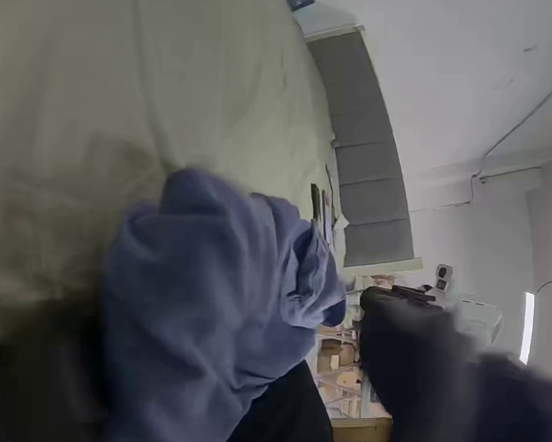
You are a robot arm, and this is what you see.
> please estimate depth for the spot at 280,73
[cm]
Approx. 43.2 cm.
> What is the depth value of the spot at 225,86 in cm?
Approx. 20.8 cm.
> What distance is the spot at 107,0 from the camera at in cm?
Approx. 7.9 cm.
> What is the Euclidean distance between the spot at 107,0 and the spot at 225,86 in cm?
Approx. 13.4 cm.
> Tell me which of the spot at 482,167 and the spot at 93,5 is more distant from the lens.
The spot at 482,167.
